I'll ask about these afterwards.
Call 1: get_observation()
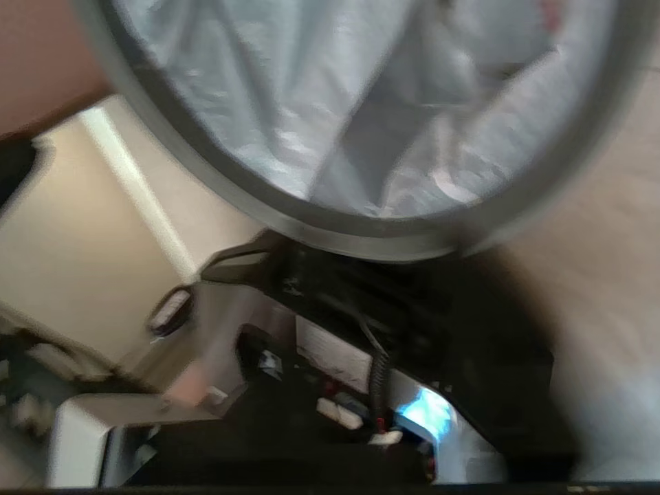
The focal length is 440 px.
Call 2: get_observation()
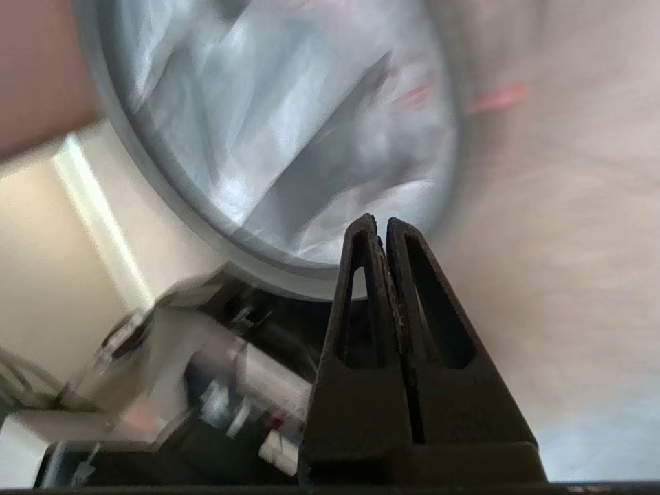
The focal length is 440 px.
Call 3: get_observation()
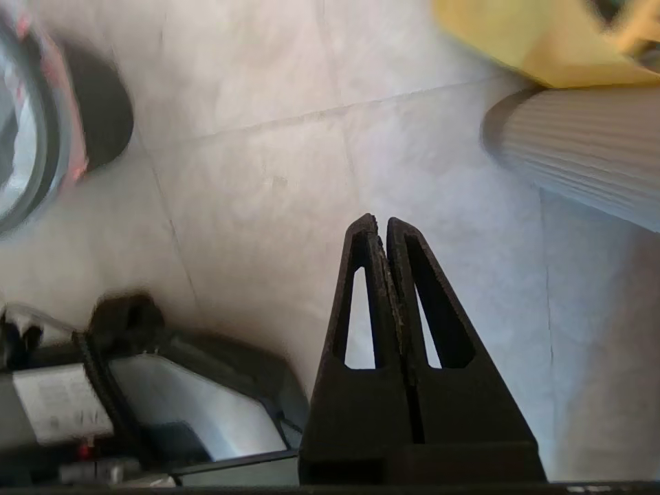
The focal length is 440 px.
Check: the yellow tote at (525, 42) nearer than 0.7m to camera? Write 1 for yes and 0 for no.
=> 1
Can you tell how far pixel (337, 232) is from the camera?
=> From where the picture was taken, pixel (337, 232) is about 0.725m away.
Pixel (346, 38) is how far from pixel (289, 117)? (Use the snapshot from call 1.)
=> The straight-line distance between pixel (289, 117) and pixel (346, 38) is 0.058m.
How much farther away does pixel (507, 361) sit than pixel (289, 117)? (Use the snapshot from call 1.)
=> The depth offset of pixel (507, 361) relative to pixel (289, 117) is 0.199m.
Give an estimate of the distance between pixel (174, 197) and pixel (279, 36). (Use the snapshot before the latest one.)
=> Pixel (174, 197) and pixel (279, 36) are 0.150m apart.
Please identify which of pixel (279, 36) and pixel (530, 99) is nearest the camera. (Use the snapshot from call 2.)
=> The nearer to the camera, of pixel (279, 36) and pixel (530, 99), is pixel (279, 36).
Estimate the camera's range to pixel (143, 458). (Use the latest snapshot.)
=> Pixel (143, 458) lies at roughly 0.547m from the camera.
